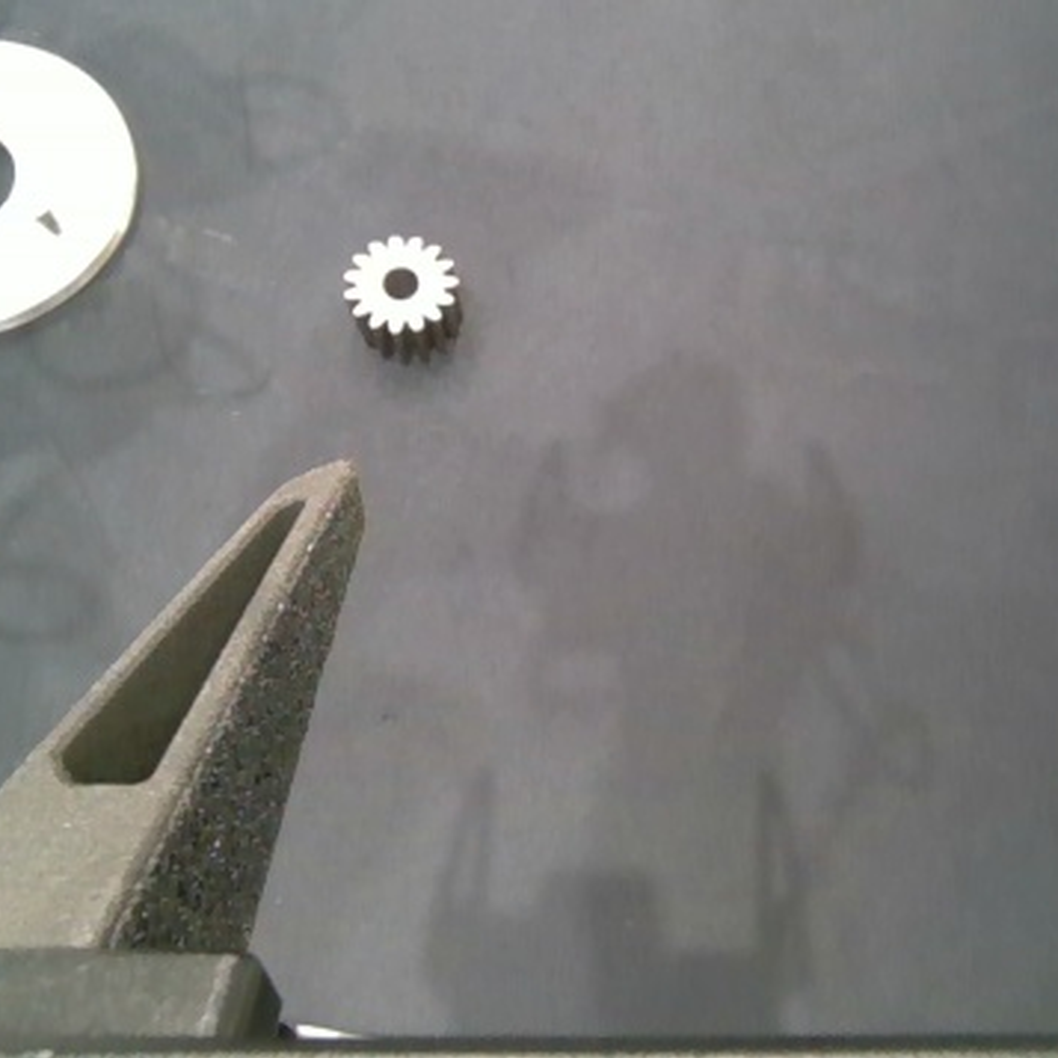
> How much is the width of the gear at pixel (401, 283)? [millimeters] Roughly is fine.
~43 mm.
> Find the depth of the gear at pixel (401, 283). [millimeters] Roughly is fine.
~376 mm.
